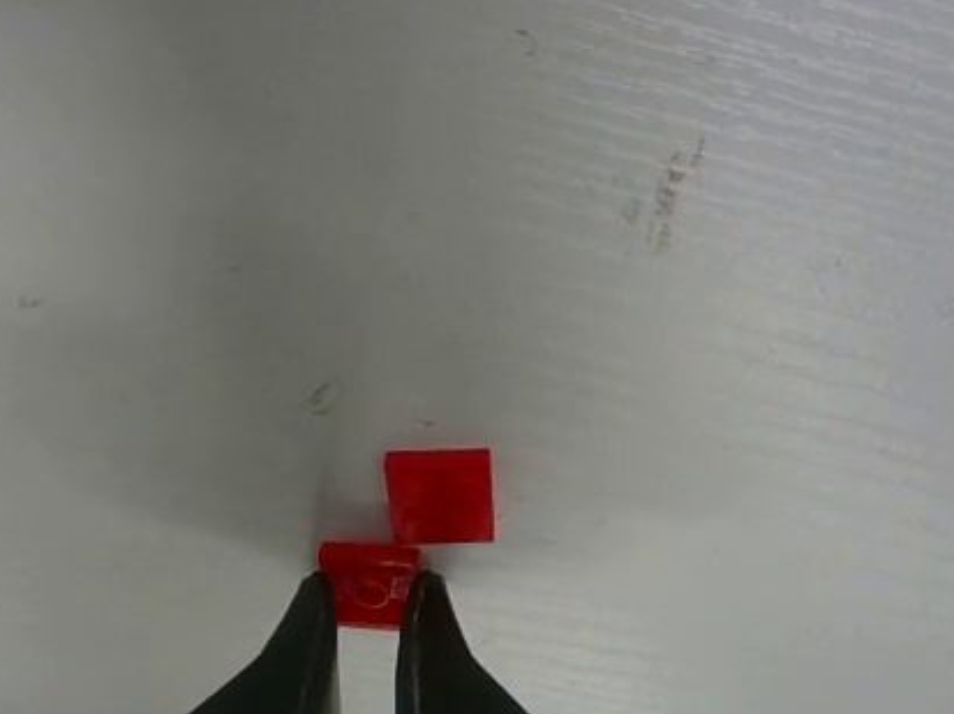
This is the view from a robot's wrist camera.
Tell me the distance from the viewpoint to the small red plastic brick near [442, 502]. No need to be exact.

Roughly 14 centimetres

